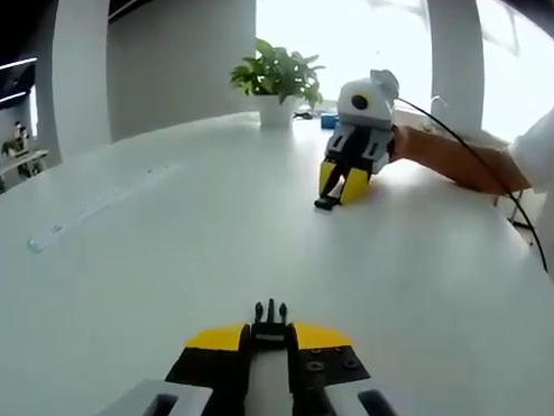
Please verify whether the lens is less than 40cm from the spot at pixel (386, 229).
yes
Please verify whether the lens is less than 66cm from the spot at pixel (297, 157).
yes
Please verify whether the lens is less than 20cm from the spot at pixel (154, 339).
yes
Please verify whether the lens is less than 70cm from the spot at pixel (370, 30).
no
Please verify whether the lens is less than 400cm from the spot at pixel (103, 112).
yes
Please verify whether the lens is less than 300cm from the spot at pixel (147, 35).
yes
Camera-to-spot at pixel (328, 324) range, in cm? A rough figure will do.
Approximately 13cm.
